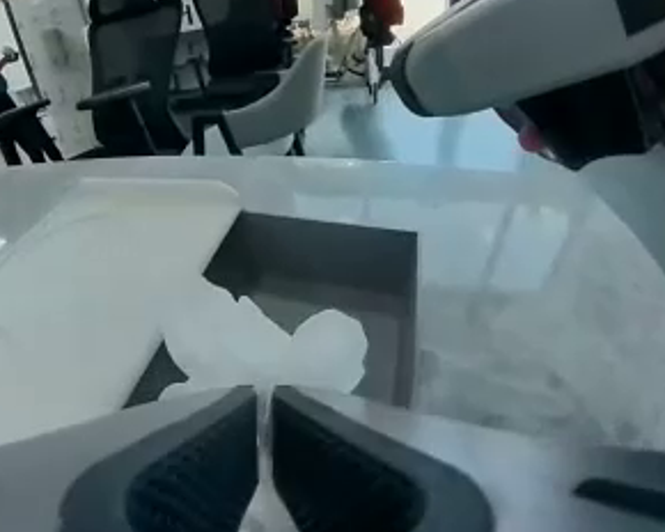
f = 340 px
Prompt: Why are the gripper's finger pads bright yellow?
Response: The gripper's finger pads aren't yellow; they are black.

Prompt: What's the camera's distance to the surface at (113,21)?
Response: approximately 37.5 inches

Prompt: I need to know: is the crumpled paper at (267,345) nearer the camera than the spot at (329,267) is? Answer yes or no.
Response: yes

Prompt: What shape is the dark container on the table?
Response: It looks rectangular, with straight sides and an open top.

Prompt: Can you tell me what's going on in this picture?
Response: A gripper is at a pale, shiny table, with a crumpled white item just beyond its fingertips and an open container behind that. A flat white object lies to the left, and part of a robot arm reaches in from the upper right. Office chairs stand in the background.

